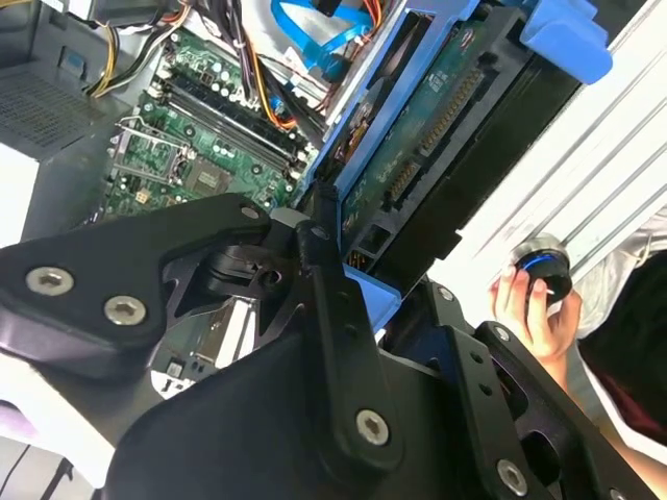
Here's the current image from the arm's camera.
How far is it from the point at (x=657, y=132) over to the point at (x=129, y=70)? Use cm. 51.8 cm
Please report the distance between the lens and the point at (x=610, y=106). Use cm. 40.2 cm
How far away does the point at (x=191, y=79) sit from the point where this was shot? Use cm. 38.0 cm
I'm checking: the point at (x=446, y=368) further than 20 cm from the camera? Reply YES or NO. NO
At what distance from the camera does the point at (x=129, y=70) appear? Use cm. 37.5 cm
